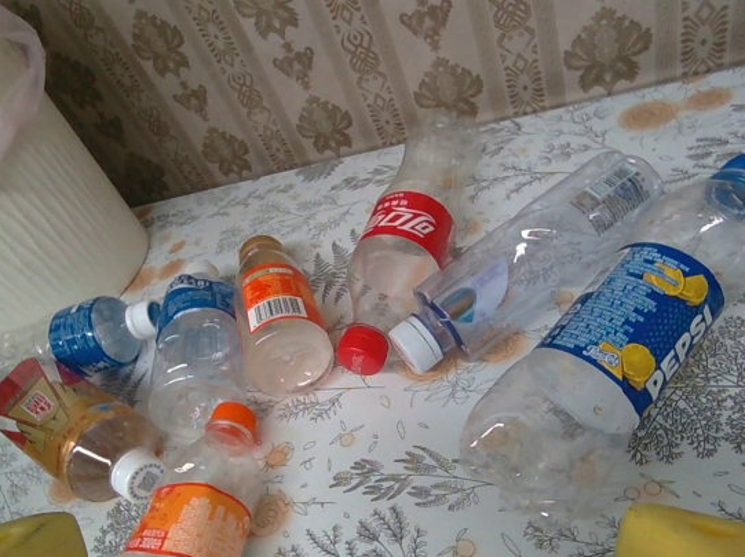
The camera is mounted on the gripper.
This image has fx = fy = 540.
Query: Measuring horizontal pixel position from the image's left edge, is the red cap near <364, 350> farther from that edge than the orange cap near <233, 424>?
(A) no (B) yes
Result: B
Query: Would pulling the orange cap near <233, 424> toward the red cap near <364, 350> mean dragging it to the left in the image?
(A) no (B) yes
Result: A
Query: Which side of the gripper, from the camera's view, would a correct description put the blue Pepsi label near <623, 345> on, right or left?
(A) right (B) left
Result: A
Query: If the blue Pepsi label near <623, 345> were pushed to the left in the image, would it end up nearer the photo's centre?
(A) no (B) yes
Result: B
